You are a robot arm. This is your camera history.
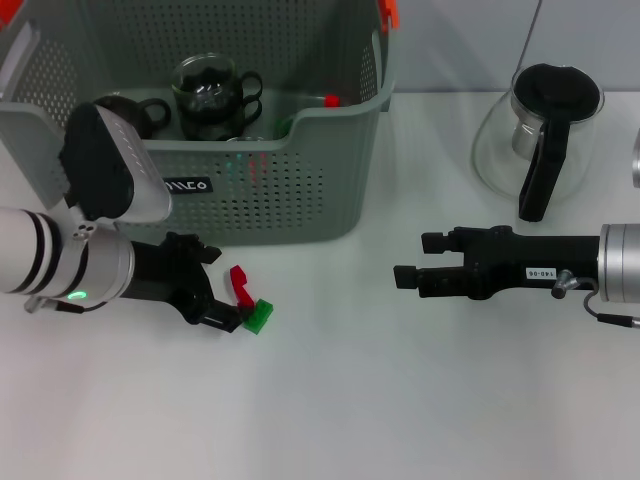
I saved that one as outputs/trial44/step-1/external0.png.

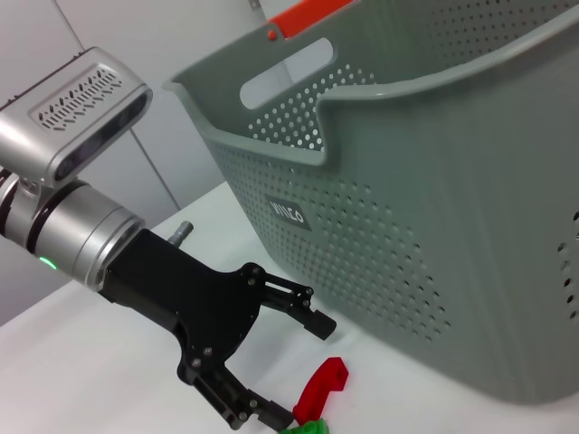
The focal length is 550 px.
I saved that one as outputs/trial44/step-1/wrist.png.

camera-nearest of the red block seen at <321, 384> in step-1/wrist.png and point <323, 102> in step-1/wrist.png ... Point <323, 102> in step-1/wrist.png
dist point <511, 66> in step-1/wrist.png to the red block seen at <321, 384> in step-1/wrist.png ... 246 mm
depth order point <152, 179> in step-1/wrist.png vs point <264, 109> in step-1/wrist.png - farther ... Point <152, 179> in step-1/wrist.png
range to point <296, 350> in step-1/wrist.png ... 418 mm
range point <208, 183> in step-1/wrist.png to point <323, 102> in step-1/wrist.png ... 638 mm
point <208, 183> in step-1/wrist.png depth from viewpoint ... 860 mm
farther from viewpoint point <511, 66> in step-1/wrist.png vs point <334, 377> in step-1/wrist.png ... Point <334, 377> in step-1/wrist.png
